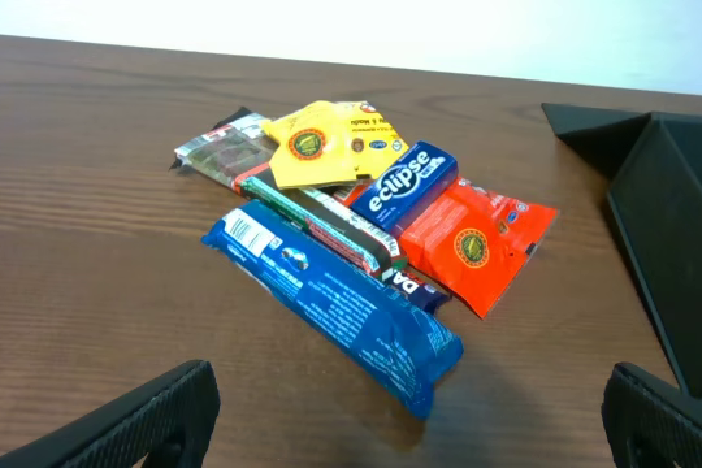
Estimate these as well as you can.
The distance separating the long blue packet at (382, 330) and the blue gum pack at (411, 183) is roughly 11.4 centimetres.
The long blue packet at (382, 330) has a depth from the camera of 22.7 centimetres.
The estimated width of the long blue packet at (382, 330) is 4.2 centimetres.
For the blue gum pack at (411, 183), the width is 3.9 centimetres.
